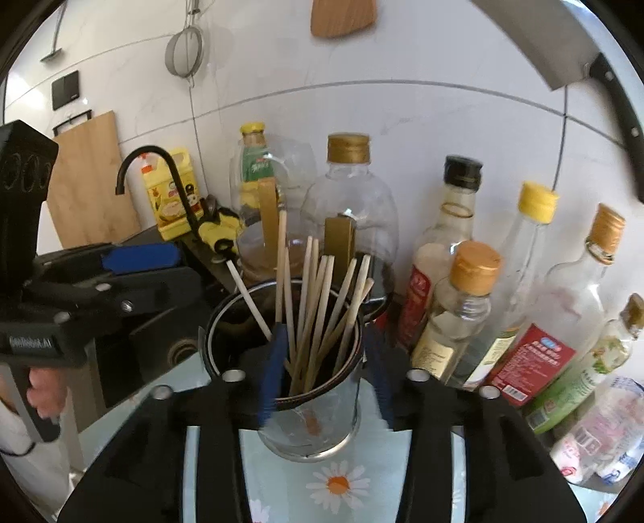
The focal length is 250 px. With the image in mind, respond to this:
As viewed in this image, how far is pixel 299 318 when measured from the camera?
0.180 metres

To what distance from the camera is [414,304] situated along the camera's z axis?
0.737 ft

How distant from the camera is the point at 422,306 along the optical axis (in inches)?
8.49

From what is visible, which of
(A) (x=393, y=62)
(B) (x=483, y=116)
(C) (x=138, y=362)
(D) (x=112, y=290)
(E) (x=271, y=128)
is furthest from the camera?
(C) (x=138, y=362)

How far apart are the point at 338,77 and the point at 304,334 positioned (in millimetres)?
280

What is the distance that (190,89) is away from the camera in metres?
0.494

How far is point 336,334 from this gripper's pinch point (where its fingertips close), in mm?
37

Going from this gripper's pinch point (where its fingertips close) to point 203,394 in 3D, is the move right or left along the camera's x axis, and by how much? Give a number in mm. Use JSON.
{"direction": "left", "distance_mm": 42}

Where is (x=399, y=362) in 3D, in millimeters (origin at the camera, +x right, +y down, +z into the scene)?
(31, 38, 91)

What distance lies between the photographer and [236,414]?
0.066m

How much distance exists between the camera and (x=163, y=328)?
0.588m

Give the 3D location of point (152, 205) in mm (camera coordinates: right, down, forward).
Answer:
(-447, -165, 533)

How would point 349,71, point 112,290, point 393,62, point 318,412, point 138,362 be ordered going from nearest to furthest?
point 112,290 < point 318,412 < point 393,62 < point 349,71 < point 138,362

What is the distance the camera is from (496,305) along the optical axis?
162mm

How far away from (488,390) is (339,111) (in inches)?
11.93

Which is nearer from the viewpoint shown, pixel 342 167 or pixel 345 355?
pixel 345 355

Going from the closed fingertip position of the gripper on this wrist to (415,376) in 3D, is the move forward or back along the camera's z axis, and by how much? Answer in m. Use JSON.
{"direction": "back", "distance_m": 0.050}

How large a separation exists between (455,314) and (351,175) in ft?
0.427

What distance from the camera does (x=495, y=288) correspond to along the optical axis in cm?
16.1

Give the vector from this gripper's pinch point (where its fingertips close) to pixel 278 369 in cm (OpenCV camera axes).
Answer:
(-1.9, 0.6, -3.2)

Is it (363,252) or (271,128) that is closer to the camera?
(363,252)

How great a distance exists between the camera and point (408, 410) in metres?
0.067

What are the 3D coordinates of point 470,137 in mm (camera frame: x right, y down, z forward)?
(136, -118, 173)

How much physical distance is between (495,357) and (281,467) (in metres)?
0.239

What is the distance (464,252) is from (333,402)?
12.2cm

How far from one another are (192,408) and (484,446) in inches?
3.67

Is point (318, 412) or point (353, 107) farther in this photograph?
point (353, 107)
